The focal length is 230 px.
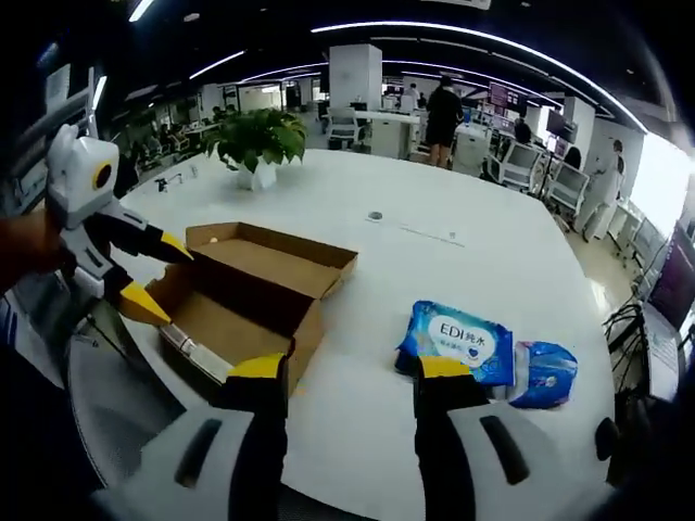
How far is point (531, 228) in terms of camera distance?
0.592 metres

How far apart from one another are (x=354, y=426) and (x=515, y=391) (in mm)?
231

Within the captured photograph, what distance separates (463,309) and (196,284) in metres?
0.520

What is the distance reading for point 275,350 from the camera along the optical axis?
30.8cm

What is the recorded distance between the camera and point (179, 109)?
13.303 ft

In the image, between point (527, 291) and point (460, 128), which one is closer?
point (527, 291)

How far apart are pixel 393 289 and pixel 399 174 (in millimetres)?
623

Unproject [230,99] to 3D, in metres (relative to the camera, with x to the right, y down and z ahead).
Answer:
(-3.552, -4.747, 5.011)

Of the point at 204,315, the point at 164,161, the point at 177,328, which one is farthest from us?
the point at 164,161

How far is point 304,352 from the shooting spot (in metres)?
0.271

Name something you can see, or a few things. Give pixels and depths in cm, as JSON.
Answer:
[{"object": "small round port", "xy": [375, 215], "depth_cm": 60.9}, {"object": "potted green plant", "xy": [255, 137], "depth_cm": 61.1}, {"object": "brown cardboard shoe box", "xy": [255, 287], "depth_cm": 32.2}, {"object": "white table", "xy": [434, 261], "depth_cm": 46.9}]

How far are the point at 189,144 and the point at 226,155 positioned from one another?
5.714 metres

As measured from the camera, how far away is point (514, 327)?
325 millimetres

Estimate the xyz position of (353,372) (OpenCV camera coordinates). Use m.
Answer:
(0.007, 0.162, 0.289)

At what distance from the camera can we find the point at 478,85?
148.62 inches

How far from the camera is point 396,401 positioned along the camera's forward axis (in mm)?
254

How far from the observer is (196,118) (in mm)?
4578

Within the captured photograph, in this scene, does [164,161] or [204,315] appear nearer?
[204,315]
